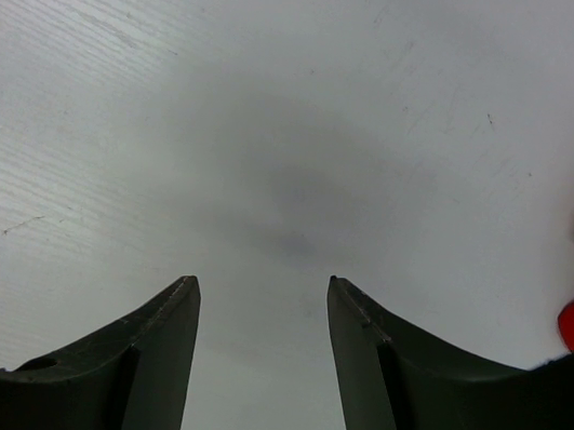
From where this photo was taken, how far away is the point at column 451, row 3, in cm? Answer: The depth is 22.5 cm.
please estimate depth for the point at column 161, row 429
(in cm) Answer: 9.7 cm from the camera.
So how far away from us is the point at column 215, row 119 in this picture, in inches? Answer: Close to 8.3 in.
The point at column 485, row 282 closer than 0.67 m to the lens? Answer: yep
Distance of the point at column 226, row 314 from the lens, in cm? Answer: About 24.2 cm.
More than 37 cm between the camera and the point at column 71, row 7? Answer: nope
